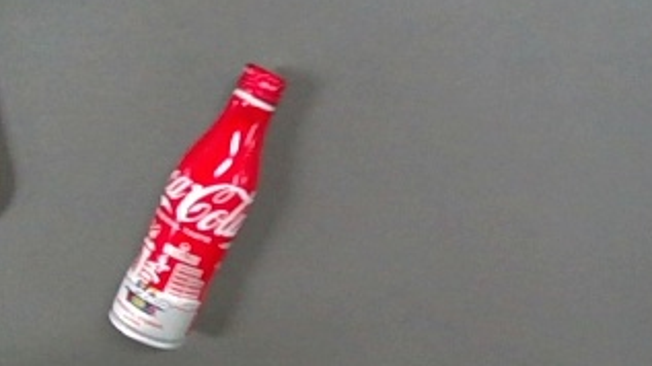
Suppose the planner mirrors the frame horizontally. Which side, left or right, holds the coke bottle at (200, 212)?
=> right
Which way does the coke bottle at (200, 212) travel if it's shoved inward, toward the photo's middle, right or left?
=> right
